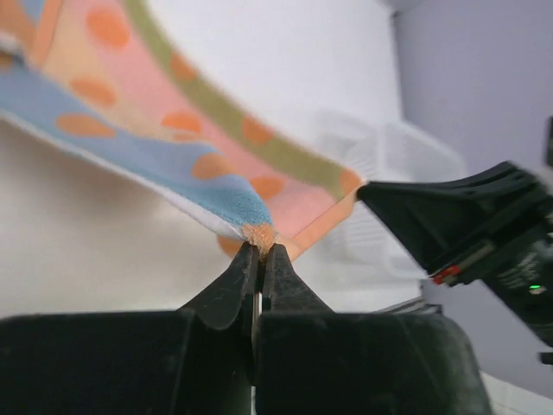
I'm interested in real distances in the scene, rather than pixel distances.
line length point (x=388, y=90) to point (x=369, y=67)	2.8 inches
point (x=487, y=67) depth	28.4 inches
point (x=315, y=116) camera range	21.1 inches
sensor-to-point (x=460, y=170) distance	29.0 inches
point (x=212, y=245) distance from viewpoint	15.8 inches
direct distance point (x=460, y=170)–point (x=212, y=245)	23.6 inches
